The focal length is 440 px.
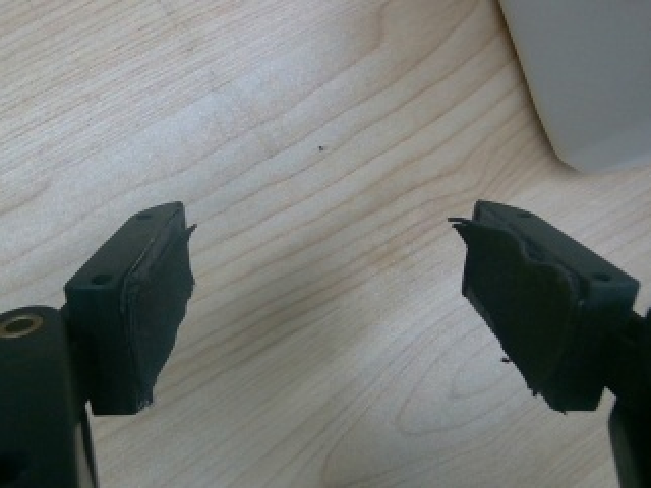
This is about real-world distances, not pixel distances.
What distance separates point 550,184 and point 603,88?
42 millimetres

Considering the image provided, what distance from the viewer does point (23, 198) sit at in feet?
0.465

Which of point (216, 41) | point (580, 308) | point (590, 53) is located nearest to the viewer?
point (580, 308)

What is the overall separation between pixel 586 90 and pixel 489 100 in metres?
0.035

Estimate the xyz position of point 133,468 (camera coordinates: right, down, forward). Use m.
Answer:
(-0.062, 0.072, 0.137)

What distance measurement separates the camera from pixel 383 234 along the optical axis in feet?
0.516

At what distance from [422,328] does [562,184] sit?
0.076m

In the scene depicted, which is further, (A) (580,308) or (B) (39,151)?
(B) (39,151)

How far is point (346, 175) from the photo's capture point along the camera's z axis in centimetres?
15.8

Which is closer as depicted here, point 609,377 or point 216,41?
point 609,377

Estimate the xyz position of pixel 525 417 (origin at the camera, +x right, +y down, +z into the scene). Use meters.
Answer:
(0.070, 0.061, 0.158)

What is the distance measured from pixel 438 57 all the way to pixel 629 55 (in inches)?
2.47

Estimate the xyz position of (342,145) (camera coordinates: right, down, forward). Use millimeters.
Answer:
(6, -35, 159)

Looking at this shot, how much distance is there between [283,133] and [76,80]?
75 mm

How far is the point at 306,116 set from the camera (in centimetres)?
15.8

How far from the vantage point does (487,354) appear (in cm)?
15.8

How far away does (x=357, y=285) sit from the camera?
154mm

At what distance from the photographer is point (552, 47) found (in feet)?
0.484

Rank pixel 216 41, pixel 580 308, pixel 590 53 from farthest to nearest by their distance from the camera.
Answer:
pixel 216 41 → pixel 590 53 → pixel 580 308

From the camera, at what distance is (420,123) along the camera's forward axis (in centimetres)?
16.4

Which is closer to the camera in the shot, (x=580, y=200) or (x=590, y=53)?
(x=590, y=53)

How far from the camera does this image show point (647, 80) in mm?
120

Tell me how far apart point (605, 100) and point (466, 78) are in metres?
0.049
